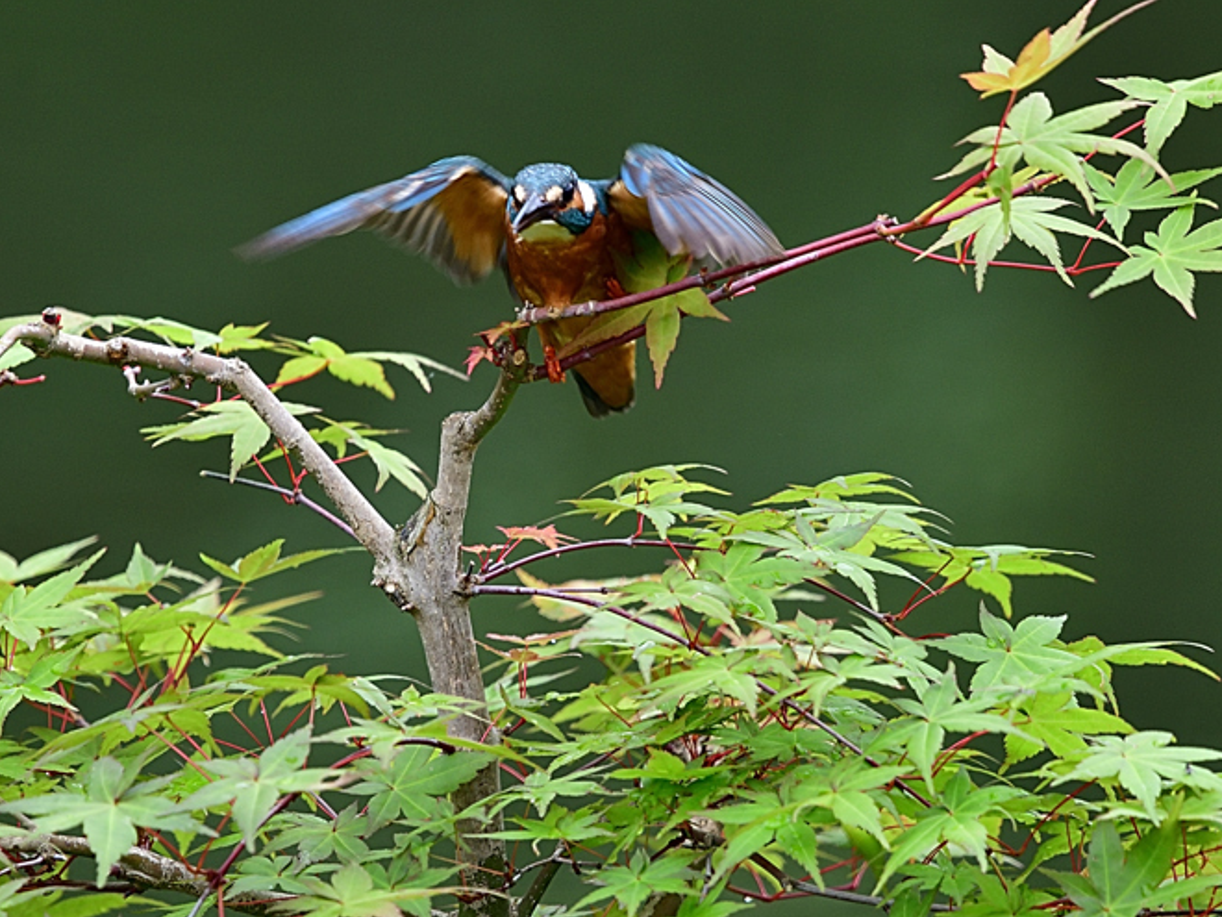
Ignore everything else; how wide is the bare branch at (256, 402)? 1.2 centimetres.
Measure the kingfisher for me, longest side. 22.8 centimetres.
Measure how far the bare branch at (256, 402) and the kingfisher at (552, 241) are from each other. 14.3 centimetres.
